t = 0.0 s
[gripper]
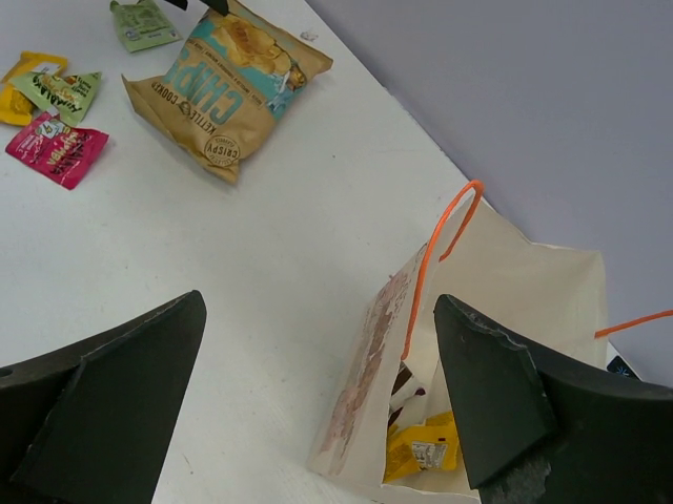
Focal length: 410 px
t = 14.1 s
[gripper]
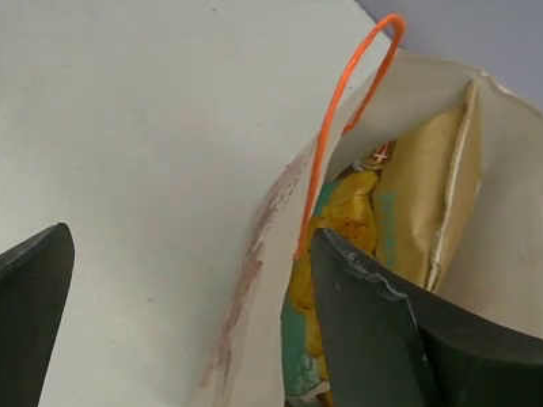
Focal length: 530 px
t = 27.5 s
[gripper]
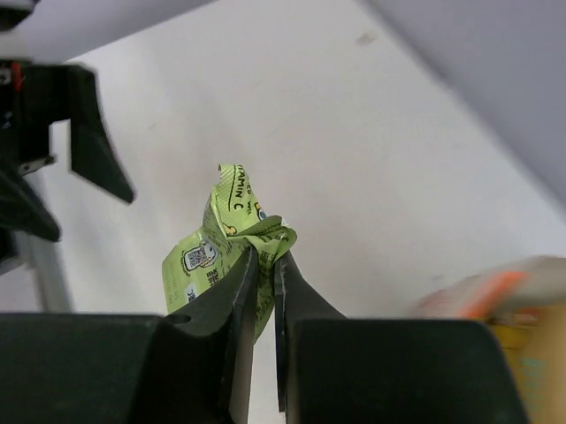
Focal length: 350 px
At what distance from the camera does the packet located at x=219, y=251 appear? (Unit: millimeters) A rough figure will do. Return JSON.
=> {"estimate_mm": 180}
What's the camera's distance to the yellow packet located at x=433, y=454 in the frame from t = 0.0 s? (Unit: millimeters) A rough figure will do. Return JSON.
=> {"estimate_mm": 389}
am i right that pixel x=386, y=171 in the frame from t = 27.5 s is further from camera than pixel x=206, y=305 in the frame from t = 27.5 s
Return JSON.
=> {"estimate": true}
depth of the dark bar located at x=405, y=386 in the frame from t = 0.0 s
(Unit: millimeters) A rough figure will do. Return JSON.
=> {"estimate_mm": 475}
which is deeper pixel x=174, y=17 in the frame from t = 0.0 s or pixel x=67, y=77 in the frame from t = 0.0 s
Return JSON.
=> {"estimate": "pixel x=174, y=17 in the frame from t = 0.0 s"}
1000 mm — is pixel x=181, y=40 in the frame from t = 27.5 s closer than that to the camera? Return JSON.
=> {"estimate": true}
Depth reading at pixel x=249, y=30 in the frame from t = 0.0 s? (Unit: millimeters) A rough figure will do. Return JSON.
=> {"estimate_mm": 577}
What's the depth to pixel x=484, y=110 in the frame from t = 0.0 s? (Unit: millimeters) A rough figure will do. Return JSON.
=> {"estimate_mm": 593}
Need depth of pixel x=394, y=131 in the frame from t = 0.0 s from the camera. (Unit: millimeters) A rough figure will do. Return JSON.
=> {"estimate_mm": 679}
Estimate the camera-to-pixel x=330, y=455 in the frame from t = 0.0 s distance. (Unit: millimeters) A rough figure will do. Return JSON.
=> {"estimate_mm": 356}
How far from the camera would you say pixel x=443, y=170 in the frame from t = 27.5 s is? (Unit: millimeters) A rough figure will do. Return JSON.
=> {"estimate_mm": 533}
